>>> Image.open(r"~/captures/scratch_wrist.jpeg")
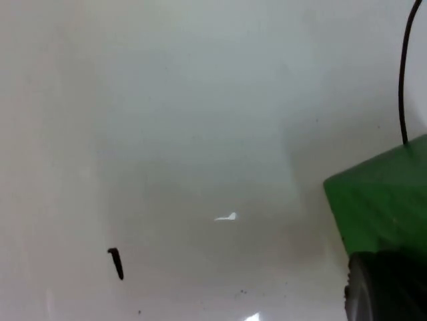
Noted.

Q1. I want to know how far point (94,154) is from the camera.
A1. ~131 millimeters

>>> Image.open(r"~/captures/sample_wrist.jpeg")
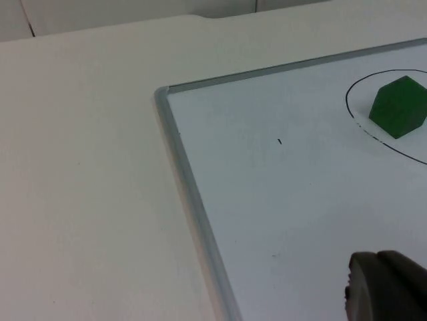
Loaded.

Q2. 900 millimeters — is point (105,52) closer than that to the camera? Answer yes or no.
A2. yes

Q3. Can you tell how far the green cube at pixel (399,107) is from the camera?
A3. ~507 millimeters

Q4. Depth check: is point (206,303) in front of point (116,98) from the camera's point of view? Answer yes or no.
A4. yes

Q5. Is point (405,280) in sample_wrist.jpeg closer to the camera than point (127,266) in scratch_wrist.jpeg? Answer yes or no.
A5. yes

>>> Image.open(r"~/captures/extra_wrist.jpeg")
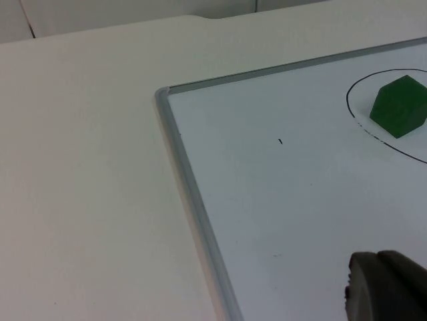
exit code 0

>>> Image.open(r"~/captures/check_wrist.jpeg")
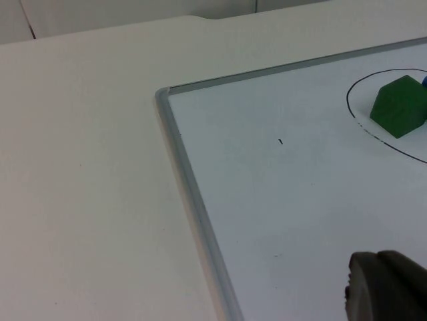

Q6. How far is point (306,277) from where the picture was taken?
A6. ~408 millimeters

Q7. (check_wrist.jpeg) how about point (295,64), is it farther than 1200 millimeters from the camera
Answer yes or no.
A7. no

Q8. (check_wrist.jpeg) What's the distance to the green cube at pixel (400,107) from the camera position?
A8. ~506 millimeters

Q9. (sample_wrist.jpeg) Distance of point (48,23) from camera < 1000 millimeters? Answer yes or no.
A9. yes

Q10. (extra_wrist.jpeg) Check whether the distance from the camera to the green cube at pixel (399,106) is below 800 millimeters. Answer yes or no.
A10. yes

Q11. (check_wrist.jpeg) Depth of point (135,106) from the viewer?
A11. ~579 millimeters

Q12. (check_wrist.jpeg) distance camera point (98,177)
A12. ~492 millimeters

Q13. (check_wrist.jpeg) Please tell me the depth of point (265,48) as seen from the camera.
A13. ~675 millimeters

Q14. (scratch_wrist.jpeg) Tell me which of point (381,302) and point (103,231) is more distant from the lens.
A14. point (103,231)

